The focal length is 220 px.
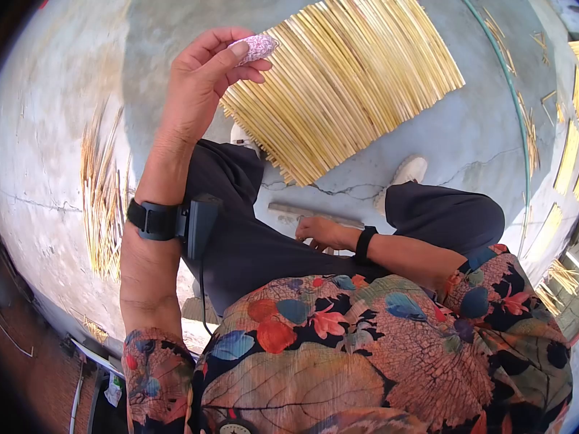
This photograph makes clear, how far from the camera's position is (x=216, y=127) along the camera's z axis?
599 mm

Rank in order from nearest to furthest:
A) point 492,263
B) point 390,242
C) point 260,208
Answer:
point 492,263 < point 390,242 < point 260,208

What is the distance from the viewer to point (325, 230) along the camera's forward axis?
1.370 ft

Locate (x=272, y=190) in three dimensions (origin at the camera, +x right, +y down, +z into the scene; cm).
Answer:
(-5.5, -8.4, 70.5)

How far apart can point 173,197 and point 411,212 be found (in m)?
0.498

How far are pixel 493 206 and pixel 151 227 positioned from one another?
0.541m

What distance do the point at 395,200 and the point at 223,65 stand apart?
1.744ft

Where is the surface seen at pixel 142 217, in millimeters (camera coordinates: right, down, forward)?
(-144, 1, 183)

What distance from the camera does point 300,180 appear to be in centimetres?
64.5

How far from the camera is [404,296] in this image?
17.7cm

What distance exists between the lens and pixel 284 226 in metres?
0.760

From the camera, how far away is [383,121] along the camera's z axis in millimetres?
549

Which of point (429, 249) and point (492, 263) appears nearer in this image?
point (492, 263)

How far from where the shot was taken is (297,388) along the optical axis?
4.76 inches

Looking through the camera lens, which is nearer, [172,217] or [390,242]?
[172,217]

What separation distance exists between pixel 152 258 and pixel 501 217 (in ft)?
1.803

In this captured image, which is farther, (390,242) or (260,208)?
(260,208)

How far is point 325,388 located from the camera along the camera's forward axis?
12.1 centimetres

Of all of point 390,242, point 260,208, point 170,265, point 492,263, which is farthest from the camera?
point 260,208

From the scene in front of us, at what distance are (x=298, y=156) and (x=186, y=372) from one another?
0.551 m

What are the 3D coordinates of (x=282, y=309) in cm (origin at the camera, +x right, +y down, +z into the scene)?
(-0.8, 8.9, 20.2)

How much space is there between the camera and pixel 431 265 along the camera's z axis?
271 millimetres

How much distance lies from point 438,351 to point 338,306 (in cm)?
10.3
